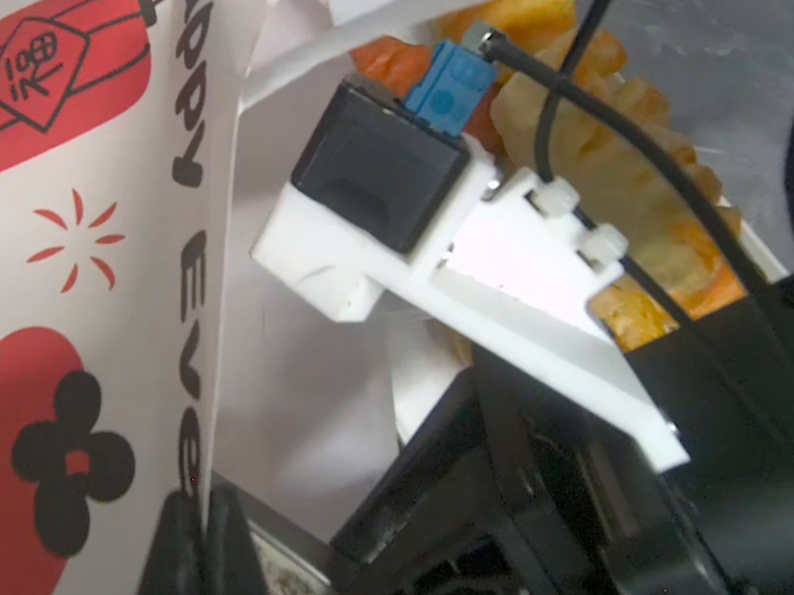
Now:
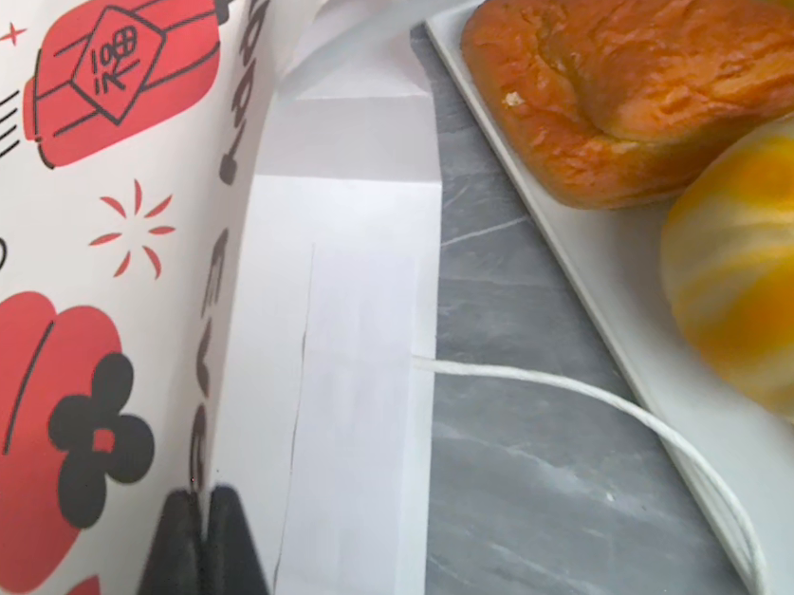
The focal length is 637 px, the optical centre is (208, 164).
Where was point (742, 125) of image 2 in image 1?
hidden
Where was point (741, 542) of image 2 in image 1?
hidden
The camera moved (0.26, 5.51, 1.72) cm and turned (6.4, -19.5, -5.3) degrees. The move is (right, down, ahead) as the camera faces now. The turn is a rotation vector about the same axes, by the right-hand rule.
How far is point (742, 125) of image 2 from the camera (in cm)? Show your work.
Match in image 1: hidden, so can't triangulate
Depth by eye ≈ 23.0 cm
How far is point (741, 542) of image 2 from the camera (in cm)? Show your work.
Match in image 1: hidden, so can't triangulate
Depth by eye ≈ 20.4 cm
